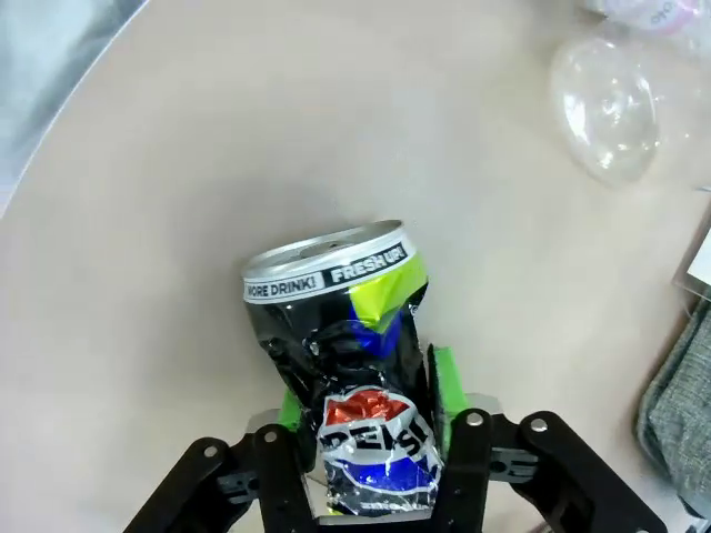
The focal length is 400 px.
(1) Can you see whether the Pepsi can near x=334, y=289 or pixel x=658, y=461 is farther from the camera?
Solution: I think pixel x=658, y=461.
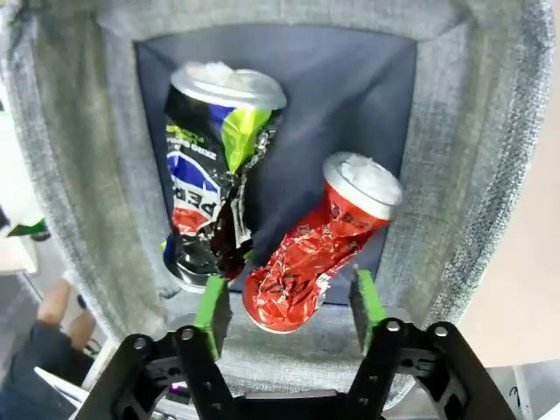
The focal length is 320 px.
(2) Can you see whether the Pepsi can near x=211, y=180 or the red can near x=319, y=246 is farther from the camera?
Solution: I think the red can.
